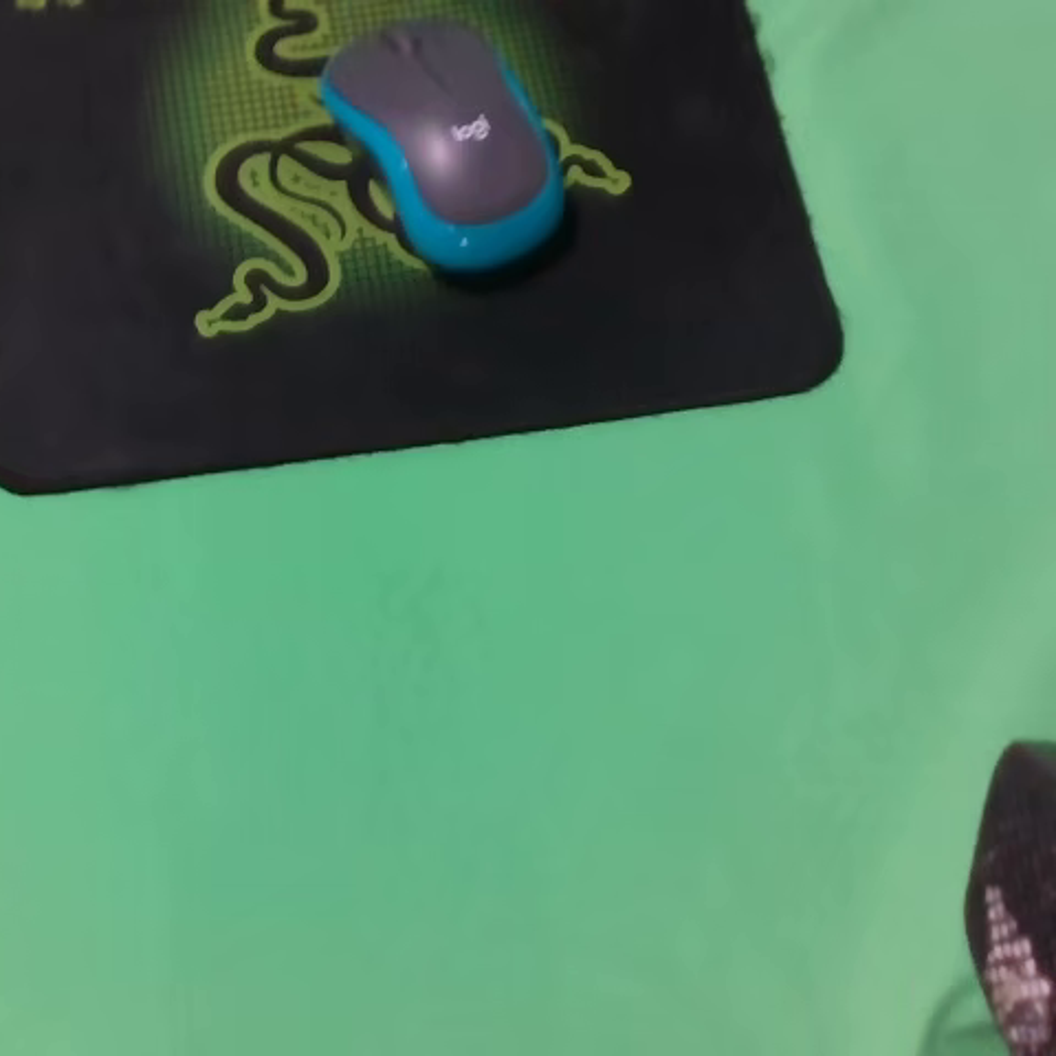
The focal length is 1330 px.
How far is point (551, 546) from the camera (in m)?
0.404
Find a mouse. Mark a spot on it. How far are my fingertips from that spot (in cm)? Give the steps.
Where the fingertips would meet: at (401, 860), depth ≈ 12.4 cm
Mouse: at (423, 93), depth ≈ 41.4 cm
Ahead = object depth - fingertip depth = 41.4 - 12.4 = 29.0 cm
Right of the fingertips ≈ 1.5 cm
Down from the fingertips ≈ -16.7 cm
Total distance = sqrt(ahead^2 + right^2 + down^2) = sqrt(29.0^2 + 1.5^2 + (-16.7)^2) = 33.5 cm
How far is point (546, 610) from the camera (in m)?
0.398
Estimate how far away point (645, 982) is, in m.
0.364
